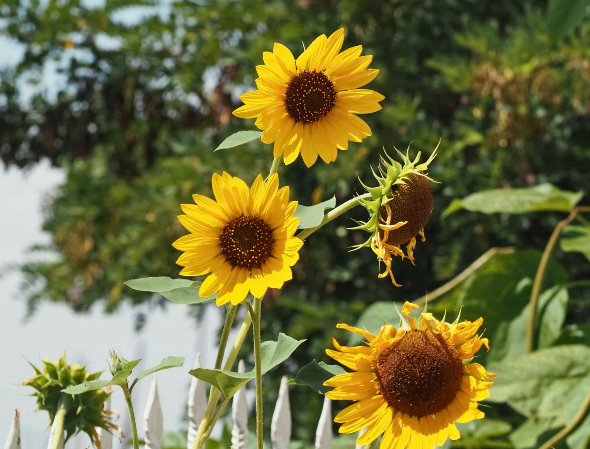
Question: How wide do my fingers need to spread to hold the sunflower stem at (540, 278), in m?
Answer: Somewhere near 0.010 m.

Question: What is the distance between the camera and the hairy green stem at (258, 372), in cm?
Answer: 74.9 cm, roughly.

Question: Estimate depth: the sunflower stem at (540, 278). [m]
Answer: It's 1.385 m away.

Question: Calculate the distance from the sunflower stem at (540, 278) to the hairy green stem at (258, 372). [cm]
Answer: About 72.8 cm apart.

